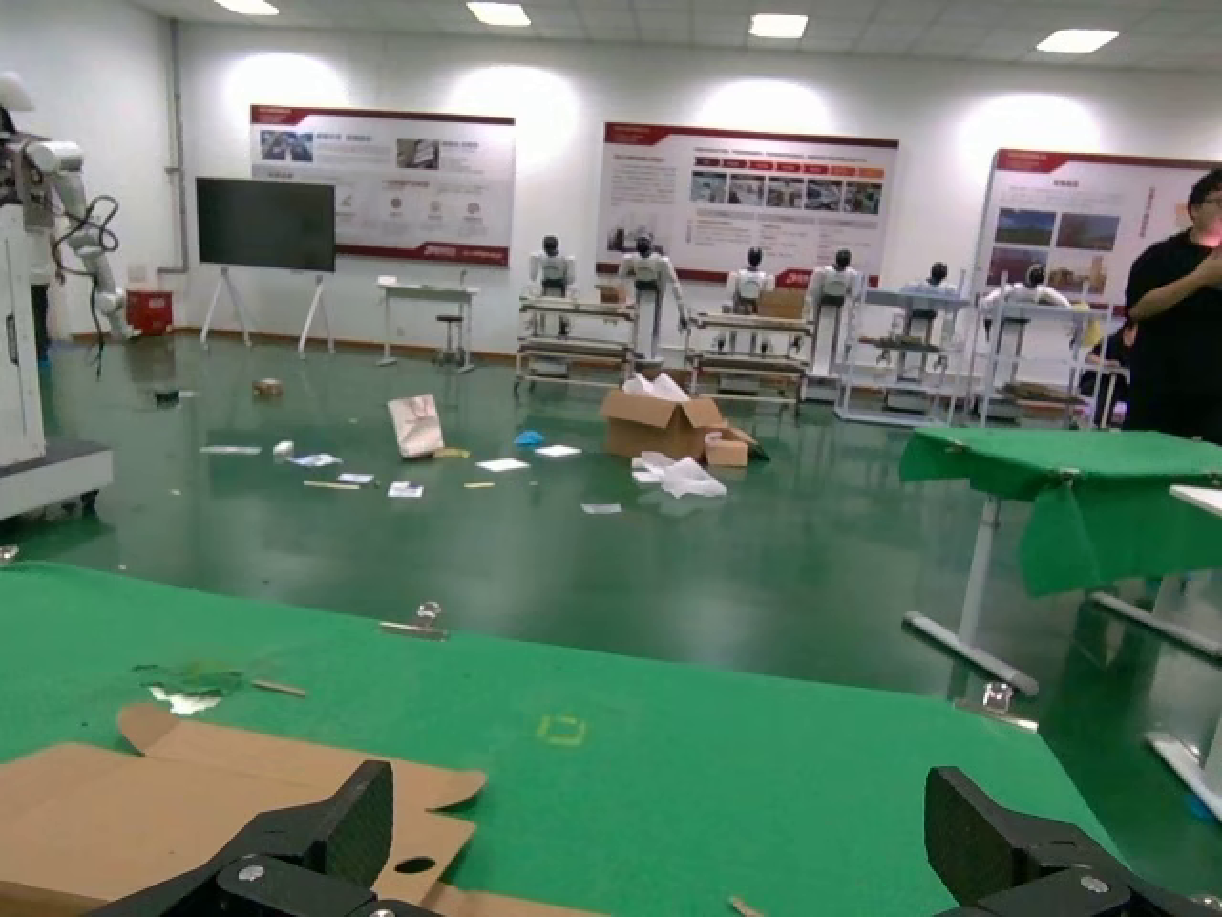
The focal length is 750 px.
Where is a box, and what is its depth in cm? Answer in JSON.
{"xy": [642, 425], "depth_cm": 430.7}
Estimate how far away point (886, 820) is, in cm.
56.4
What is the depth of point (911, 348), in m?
5.47
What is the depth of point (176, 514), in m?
3.05
